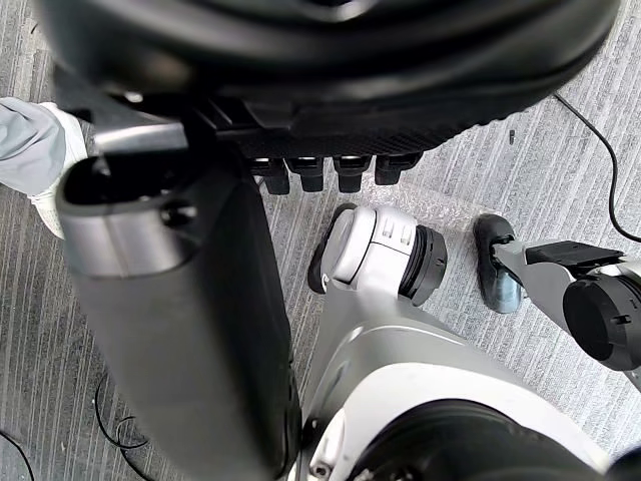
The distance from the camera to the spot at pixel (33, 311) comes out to 72.6 centimeters.
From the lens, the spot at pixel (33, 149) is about 53.5 centimeters away.
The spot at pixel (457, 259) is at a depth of 62.7 centimeters.
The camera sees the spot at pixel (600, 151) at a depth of 57.7 centimeters.
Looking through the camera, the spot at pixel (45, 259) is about 68.0 centimeters away.
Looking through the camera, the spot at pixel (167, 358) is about 5.2 centimeters away.
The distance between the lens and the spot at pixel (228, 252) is 5.3 centimeters.
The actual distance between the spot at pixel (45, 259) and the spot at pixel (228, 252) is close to 87.4 centimeters.
